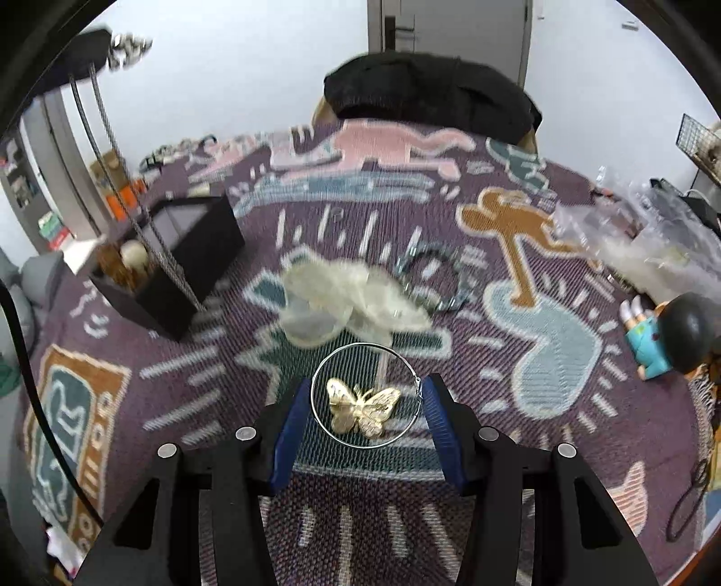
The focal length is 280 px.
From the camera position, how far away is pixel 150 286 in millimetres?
144

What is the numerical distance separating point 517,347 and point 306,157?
1.226ft

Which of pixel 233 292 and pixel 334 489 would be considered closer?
pixel 334 489

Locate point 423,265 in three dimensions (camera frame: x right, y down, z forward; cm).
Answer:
(4.8, -3.7, 22.1)

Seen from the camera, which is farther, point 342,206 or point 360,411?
point 342,206

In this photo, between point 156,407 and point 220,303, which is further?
point 220,303

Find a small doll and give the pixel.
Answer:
(667, 338)

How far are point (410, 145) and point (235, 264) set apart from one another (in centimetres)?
29.8

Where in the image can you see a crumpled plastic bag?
[631,235]

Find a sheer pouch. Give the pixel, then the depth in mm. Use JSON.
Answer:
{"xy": [343, 293], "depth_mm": 171}

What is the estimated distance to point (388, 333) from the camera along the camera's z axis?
169 millimetres

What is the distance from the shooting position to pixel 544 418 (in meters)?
0.14

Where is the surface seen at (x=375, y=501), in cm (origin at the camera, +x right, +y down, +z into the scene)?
(0.6, 9.9, 12.0)

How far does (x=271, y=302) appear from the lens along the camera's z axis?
0.20m

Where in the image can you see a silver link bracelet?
[433,280]

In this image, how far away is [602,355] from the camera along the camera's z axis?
16.2 cm

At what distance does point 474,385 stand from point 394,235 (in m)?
0.15

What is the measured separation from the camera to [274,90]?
3.868 ft

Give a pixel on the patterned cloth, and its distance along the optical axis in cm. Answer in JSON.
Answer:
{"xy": [541, 325], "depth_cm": 18.2}

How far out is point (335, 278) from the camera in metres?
0.17

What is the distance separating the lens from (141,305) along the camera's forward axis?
0.14m

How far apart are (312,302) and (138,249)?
0.432ft

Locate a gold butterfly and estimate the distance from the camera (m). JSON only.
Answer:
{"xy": [363, 408], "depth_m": 0.149}
